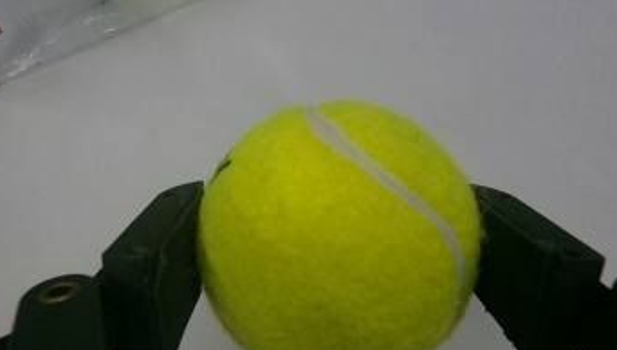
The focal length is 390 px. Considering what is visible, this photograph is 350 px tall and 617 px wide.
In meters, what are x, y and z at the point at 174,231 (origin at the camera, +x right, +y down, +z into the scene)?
(-0.026, 0.011, 0.074)

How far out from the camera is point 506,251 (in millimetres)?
80

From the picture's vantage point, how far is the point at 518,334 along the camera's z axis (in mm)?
76

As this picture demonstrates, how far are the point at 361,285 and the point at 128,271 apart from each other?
0.130 ft

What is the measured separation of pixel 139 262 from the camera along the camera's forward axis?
6.5 centimetres

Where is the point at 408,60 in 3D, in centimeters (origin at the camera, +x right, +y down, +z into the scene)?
(5.8, -6.7, 23.3)

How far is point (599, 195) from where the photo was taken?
0.620ft

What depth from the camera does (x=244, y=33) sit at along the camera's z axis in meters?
0.24

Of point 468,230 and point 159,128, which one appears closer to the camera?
point 468,230

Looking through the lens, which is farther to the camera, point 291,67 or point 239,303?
point 291,67

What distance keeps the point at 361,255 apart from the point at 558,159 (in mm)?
177

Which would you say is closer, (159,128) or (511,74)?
(159,128)

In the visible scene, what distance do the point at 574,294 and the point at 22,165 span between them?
0.23m

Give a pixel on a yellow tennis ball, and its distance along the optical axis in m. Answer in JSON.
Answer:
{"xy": [336, 240], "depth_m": 0.067}

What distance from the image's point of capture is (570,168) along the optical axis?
0.645 ft

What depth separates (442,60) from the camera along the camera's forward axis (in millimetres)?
233

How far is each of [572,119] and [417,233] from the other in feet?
0.63

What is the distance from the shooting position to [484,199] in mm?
90
